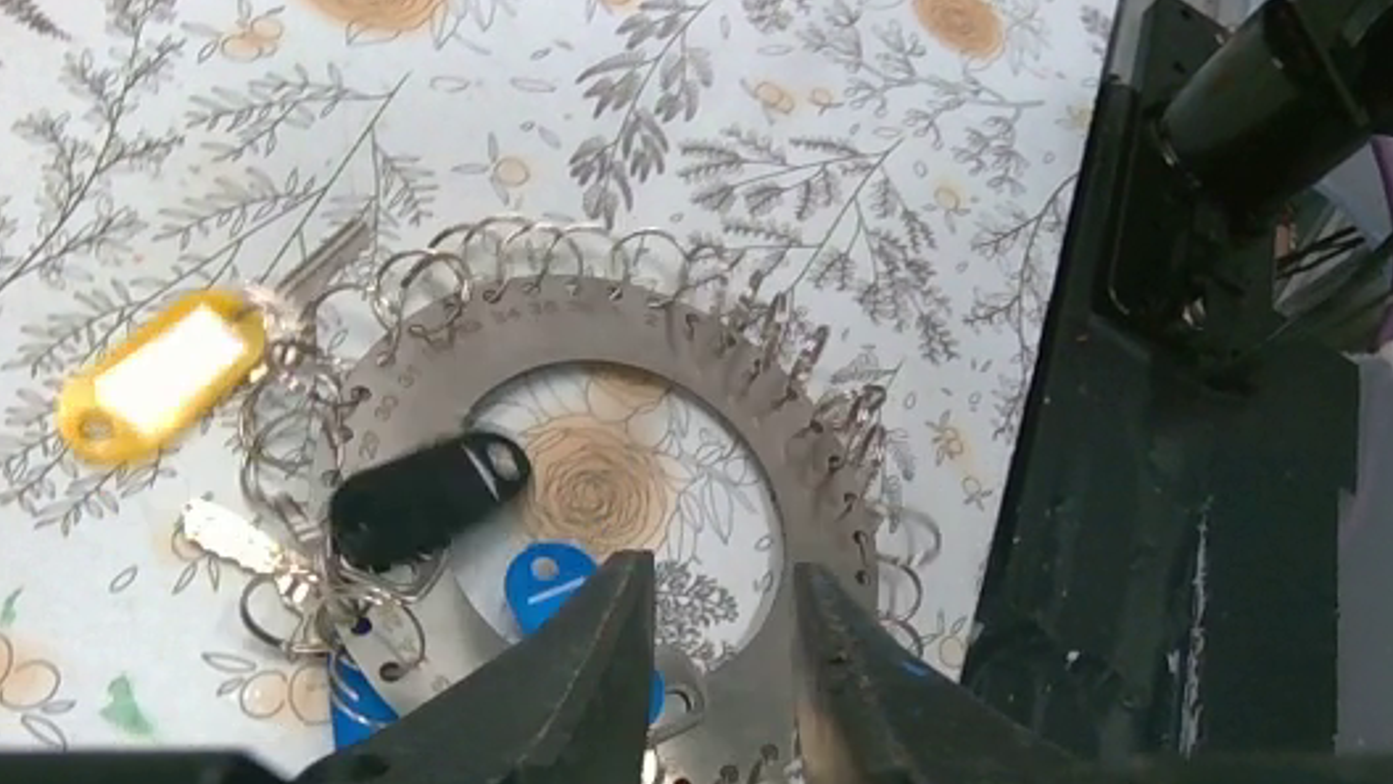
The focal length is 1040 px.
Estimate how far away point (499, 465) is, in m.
0.235
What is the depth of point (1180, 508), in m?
0.329
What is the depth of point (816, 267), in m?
0.315
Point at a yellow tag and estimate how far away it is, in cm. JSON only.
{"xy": [164, 376], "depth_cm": 22.8}
